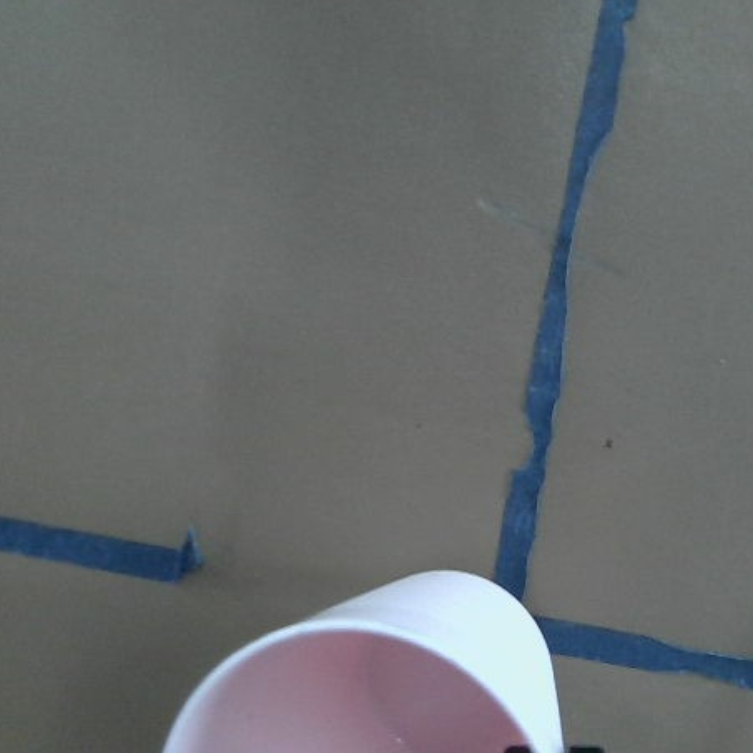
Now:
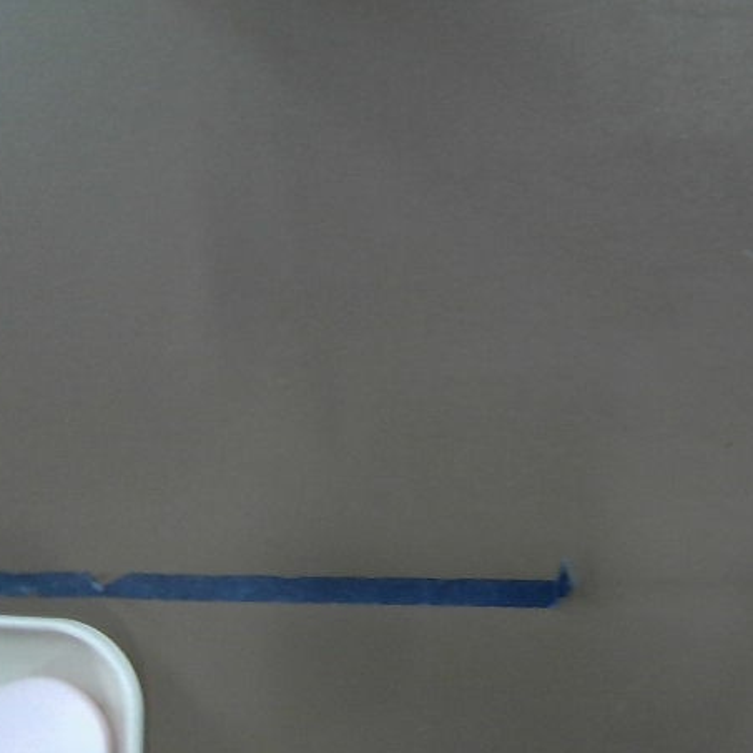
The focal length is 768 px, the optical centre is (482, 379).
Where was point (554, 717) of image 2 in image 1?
[148, 716]
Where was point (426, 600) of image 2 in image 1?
[19, 550]
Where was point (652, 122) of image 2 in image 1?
[406, 28]
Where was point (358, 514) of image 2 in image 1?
out of view
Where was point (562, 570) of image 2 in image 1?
[188, 540]
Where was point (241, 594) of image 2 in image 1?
out of view
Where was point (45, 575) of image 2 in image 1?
out of view
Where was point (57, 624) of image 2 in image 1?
out of view
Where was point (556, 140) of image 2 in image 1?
[290, 24]
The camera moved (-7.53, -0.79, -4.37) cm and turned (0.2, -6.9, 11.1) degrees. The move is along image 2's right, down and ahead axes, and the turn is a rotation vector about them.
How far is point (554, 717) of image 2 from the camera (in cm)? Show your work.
In image 1: (148, 716)
Lens distortion: small
Corrected for the turn = (148, 716) rotated by (-0.2, 6.9, -11.1) degrees = (319, 753)
Parallax in x = 319 − 554 = -235 px
Pixels from centre = 319 − 482 = -163 px
Depth = (focal length × move right − pixels from centre × move ahead) ÷ parallax = (768 × (-7.53) − (-163) × (-4.37)) ÷ (-235) = (-5783.04 − 712.31) ÷ (-235) = -6495.35 ÷ (-235) = 27.6 cm
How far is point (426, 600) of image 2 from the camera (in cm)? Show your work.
In image 1: (19, 550)
Lens distortion: small
Corrected for the turn = (19, 550) rotated by (-0.2, 6.9, -11.1) degrees = (175, 615)
Parallax in x = 175 − 426 = -251 px
Pixels from centre = 175 − 482 = -307 px
Depth = (focal length × move right − pixels from centre × move ahead) ÷ parallax = (768 × (-7.53) − (-307) × (-4.37)) ÷ (-251) = (-5783.04 − 1341.59) ÷ (-251) = -7124.63 ÷ (-251) = 28.4 cm
